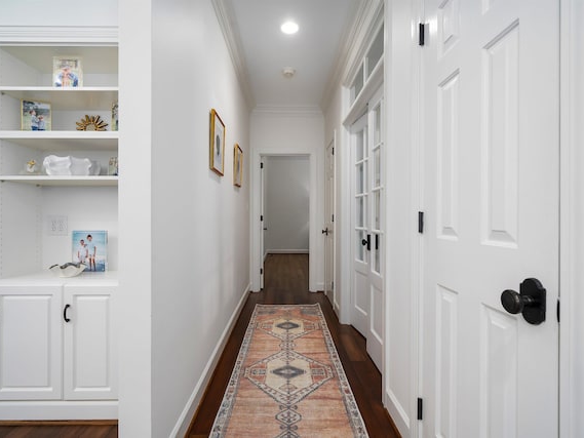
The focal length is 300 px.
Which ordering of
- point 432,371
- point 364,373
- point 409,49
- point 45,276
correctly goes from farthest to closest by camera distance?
point 364,373
point 45,276
point 409,49
point 432,371

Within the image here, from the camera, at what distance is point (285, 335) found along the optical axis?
2881mm

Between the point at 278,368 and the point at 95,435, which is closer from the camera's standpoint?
the point at 95,435

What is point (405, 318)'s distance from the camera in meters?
1.52

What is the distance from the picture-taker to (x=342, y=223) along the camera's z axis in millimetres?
3226

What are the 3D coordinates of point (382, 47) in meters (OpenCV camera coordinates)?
(0.67, -1.28, 2.25)

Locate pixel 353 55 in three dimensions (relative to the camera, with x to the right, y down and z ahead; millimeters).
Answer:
(563, -1498, 2758)

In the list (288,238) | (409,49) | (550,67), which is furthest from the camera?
(288,238)

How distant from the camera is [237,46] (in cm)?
289

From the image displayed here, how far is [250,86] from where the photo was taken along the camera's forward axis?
3.86 m

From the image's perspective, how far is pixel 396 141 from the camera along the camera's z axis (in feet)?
5.45

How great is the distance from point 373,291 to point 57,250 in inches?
91.7

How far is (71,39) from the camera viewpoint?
67.2 inches

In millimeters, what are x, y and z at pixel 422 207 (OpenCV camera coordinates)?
(602, -53, 1395)

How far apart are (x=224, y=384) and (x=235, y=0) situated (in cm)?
284

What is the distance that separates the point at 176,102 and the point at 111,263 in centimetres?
123

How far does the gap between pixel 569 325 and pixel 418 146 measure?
94cm

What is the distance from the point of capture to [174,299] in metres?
1.45

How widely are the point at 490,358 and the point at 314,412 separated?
1170mm

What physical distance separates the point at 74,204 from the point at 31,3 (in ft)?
3.82

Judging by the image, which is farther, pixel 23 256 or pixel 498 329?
pixel 23 256

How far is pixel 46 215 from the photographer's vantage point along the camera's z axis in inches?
78.1
